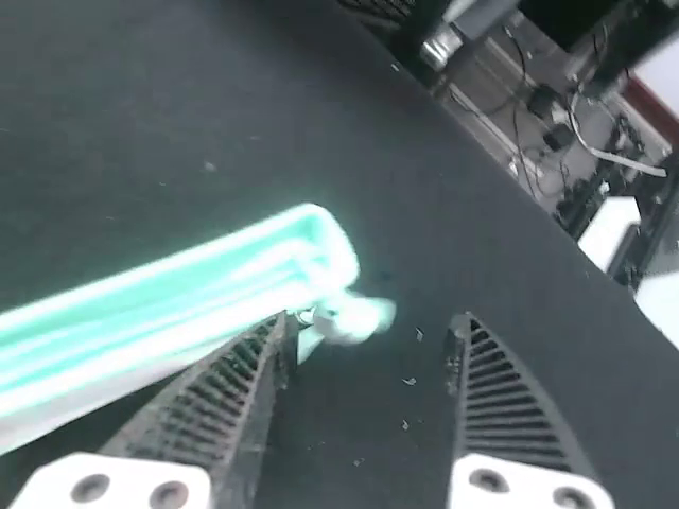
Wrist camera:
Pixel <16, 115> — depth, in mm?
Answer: 339 millimeters
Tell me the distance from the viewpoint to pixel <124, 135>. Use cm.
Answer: 35.5 centimeters
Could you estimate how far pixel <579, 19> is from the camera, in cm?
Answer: 158.3 centimeters
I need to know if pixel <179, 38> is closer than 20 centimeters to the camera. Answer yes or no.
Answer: No
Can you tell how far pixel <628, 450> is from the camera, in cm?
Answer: 38.4 centimeters
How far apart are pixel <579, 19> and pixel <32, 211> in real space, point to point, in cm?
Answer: 177.0 centimeters
